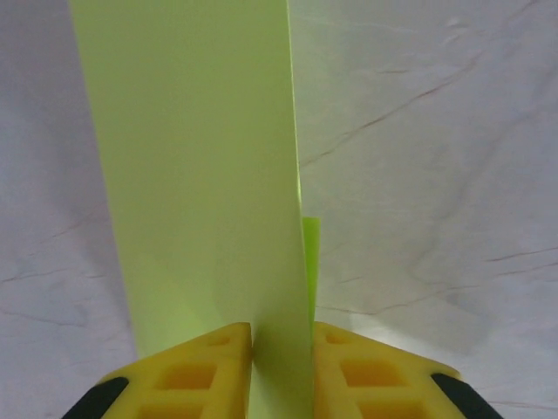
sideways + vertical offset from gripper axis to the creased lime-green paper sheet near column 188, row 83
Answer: 29 mm left, 61 mm up
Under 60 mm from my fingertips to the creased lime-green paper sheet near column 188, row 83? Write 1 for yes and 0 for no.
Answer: 0
